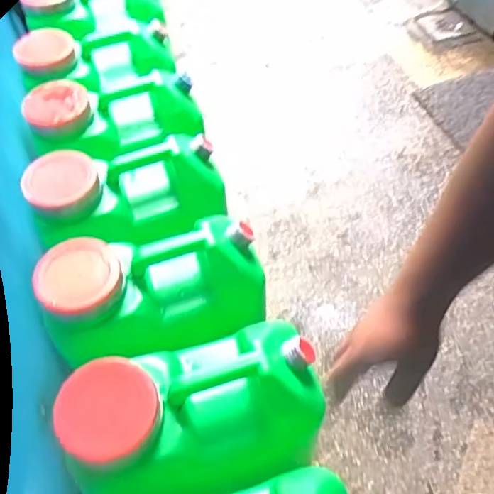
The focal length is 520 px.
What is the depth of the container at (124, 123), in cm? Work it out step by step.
Endpoints: (25, 120), (201, 116)
Real span ~ 34.1 cm
Span in the image = sqrt((201 - 25)**2 + (120 - 116)**2) = 176 px
Distance = focal length * real span / span in the image = 520 * 34.1 / 176 = 100.8 cm
